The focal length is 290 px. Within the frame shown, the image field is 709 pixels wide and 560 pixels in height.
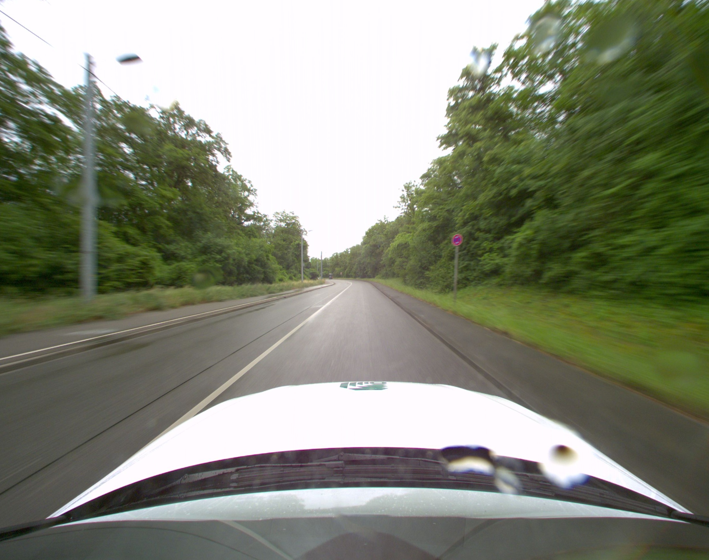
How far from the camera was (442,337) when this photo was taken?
647 centimetres

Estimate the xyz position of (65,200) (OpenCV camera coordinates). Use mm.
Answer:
(-14084, -3833, 14137)

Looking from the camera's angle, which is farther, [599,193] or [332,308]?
[332,308]

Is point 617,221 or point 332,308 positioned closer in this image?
point 617,221

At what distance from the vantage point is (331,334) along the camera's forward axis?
24.6 ft

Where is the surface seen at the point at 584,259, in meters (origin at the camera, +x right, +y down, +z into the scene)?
(7.12, -0.62, 8.72)

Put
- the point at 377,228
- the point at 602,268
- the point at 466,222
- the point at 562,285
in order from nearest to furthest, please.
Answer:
the point at 602,268 → the point at 562,285 → the point at 466,222 → the point at 377,228

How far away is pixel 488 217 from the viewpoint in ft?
55.4

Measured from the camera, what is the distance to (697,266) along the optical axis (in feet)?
18.1

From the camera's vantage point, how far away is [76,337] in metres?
7.00

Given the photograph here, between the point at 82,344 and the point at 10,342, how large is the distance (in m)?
1.77

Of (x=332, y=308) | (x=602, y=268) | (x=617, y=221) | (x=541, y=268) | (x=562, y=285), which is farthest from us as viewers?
(x=332, y=308)

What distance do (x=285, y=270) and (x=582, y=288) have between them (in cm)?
4865

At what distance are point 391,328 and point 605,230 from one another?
6.60 metres

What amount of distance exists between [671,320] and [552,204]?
31.0 feet

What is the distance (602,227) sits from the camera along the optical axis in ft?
26.2

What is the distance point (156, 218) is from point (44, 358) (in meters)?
19.0

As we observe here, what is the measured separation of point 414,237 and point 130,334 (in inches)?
914

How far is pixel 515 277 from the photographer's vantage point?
42.4 feet

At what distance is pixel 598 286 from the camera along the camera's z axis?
8.43 metres

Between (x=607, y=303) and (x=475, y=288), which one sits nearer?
(x=607, y=303)

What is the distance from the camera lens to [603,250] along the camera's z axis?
8313 mm

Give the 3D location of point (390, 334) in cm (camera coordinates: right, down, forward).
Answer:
(94, 136, 733)
